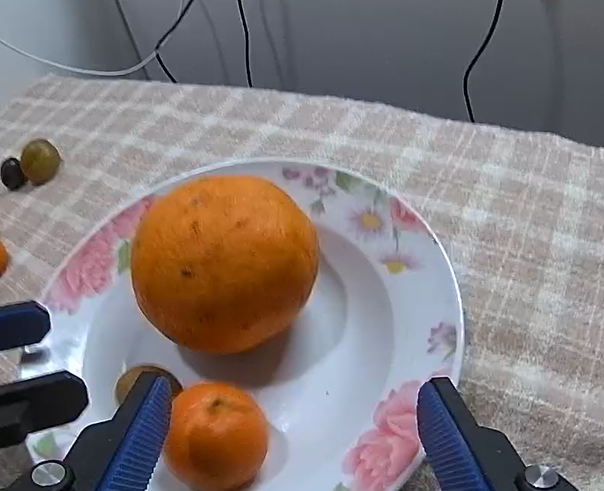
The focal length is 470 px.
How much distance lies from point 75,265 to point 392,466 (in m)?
0.168

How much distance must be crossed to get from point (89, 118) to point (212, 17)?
226 mm

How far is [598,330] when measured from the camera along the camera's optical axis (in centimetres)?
17.2

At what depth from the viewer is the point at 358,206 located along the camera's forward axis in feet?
0.671

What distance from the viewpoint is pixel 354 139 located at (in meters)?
0.283

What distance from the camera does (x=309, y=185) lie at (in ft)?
0.715

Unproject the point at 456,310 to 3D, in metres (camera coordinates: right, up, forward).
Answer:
(0.054, -0.022, 0.155)

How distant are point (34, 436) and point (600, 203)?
0.959ft

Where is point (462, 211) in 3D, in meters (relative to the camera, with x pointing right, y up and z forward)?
(0.082, 0.018, 0.230)

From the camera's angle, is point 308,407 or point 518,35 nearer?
point 308,407

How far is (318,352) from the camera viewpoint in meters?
0.186

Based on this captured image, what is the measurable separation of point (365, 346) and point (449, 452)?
86mm

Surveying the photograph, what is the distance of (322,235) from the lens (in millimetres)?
210

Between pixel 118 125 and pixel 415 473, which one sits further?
pixel 118 125

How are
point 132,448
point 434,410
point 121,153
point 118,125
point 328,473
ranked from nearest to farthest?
point 132,448, point 434,410, point 328,473, point 121,153, point 118,125

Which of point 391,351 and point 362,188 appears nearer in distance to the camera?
point 391,351

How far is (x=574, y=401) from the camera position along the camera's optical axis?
0.504 feet

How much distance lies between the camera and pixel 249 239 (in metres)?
0.155

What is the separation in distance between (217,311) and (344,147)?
16.0cm

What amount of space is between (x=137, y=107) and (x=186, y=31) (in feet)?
0.806

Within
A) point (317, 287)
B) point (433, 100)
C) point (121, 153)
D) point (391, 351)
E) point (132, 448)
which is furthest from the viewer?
point (433, 100)

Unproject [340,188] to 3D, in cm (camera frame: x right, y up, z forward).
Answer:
(1.7, 2.6, 21.1)

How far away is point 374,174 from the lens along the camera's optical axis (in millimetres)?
259
